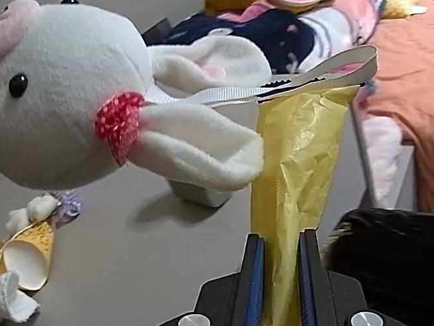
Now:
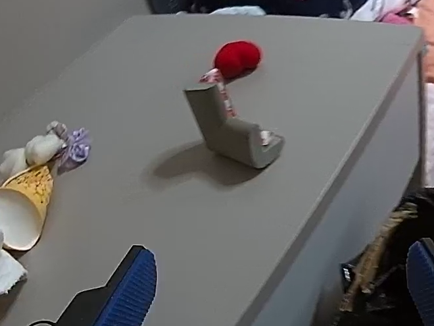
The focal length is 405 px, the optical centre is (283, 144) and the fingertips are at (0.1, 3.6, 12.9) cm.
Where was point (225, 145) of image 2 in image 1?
[188, 192]
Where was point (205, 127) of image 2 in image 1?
[170, 179]
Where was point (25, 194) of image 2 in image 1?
[33, 244]
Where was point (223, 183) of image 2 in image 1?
[189, 222]
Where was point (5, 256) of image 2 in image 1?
[21, 295]
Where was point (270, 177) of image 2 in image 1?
[225, 214]
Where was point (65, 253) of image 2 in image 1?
[71, 290]
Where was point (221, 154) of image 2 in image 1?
[186, 200]
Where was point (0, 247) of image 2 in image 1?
[16, 287]
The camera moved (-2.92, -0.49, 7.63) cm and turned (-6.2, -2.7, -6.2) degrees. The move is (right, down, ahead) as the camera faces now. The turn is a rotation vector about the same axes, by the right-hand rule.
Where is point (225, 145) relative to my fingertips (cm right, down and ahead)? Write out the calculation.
Same point in image 1: (188, 192)
Lens distortion: too large to triangulate
Depth by eye ≈ 29.0 cm
Right of the camera = (x - centre x) × depth / focal length = (225 - 283) × 29.0 / 405 = -4.2 cm
Down from the camera = (y - centre y) × depth / focal length = (145 - 144) × 29.0 / 405 = 0.1 cm
Offset = (right, down, depth) - fingertips = (-4.2, 0.1, 29.0) - (0.1, 3.6, 12.9) = (-4.3, -3.5, 16.1) cm
Between the fingers? no
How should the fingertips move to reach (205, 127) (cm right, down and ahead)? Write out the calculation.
Same point in image 1: (170, 179)
Lens distortion: too large to triangulate
Depth by eye ≈ 29.6 cm
Right of the camera = (x - centre x) × depth / focal length = (205 - 283) × 29.6 / 405 = -5.7 cm
Down from the camera = (y - centre y) × depth / focal length = (127 - 144) × 29.6 / 405 = -1.2 cm
Offset = (right, down, depth) - fingertips = (-5.7, -1.2, 29.6) - (0.1, 3.6, 12.9) = (-5.8, -4.8, 16.7) cm
Between the fingers? no
